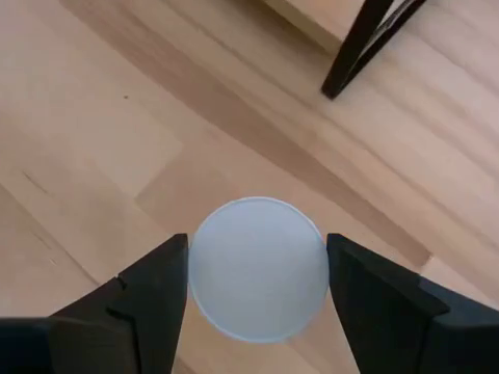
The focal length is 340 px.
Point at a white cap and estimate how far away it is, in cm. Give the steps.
Position in the image: (258, 260)
Edge pixels: (258, 197), (258, 342)
Span in pixels = 342 − 197 = 145 px
True span ≈ 4.4 cm
Distance from the camera = focal length × true span / span in pixels = 340 × 4.4 / 145 = 10.3 cm
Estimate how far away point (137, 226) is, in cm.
19.8
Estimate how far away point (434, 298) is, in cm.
6.5
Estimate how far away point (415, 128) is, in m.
0.22
